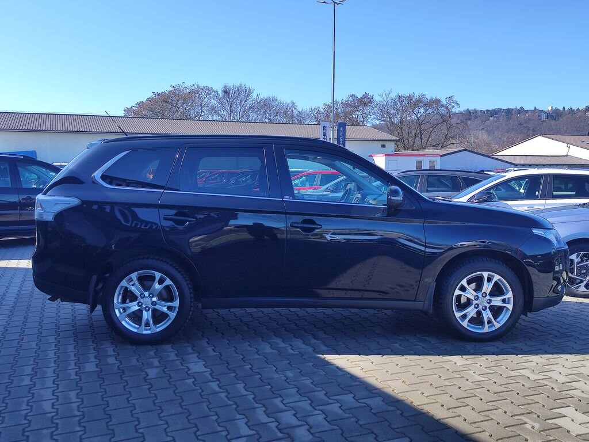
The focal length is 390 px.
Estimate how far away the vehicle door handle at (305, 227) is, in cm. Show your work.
Edge pixels: (289, 226), (322, 226)
Actual span ~ 24.8 cm
Span in pixels = 322 - 289 = 33 px
Distance from the camera = focal length * actual span / span in pixels = 390 * 24.8 / 33 = 293.1 cm
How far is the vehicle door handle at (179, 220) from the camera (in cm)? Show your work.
Edge pixels: (163, 218), (195, 221)
Actual span ~ 24.4 cm
Span in pixels = sqrt((195 - 163)**2 + (221 - 218)**2) = 32 px
Distance from the camera = focal length * actual span / span in pixels = 390 * 24.4 / 32 = 297.4 cm
